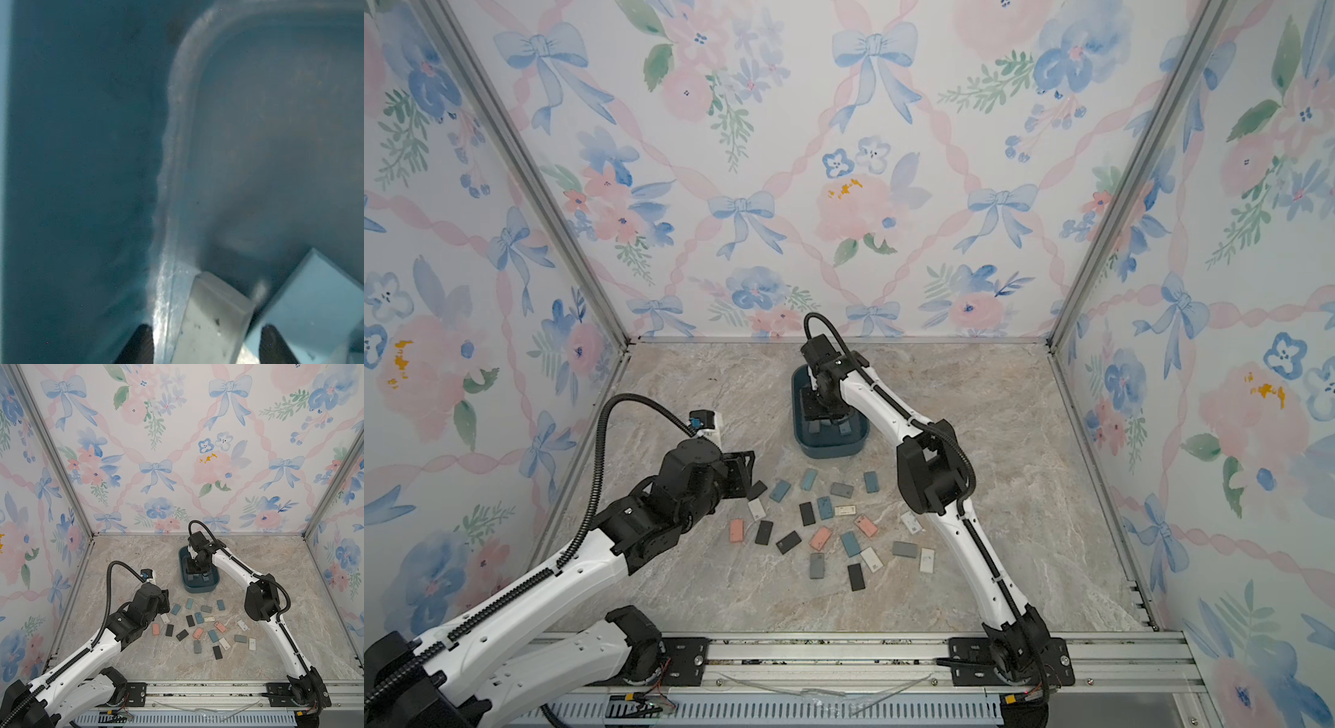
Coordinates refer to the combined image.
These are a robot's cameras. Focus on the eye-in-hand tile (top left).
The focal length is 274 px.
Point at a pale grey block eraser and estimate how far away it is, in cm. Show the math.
Position in the image: (212, 337)
Edge pixels: (179, 334), (238, 354)
Span in pixels = sqrt((238 - 179)^2 + (354 - 334)^2) = 62 px
True span ≈ 2.5 cm
Distance from the camera = focal length * true span / span in pixels = 274 * 2.5 / 62 = 11.0 cm
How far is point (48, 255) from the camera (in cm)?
7.4
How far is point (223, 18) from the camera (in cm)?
10.0
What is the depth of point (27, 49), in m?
0.060
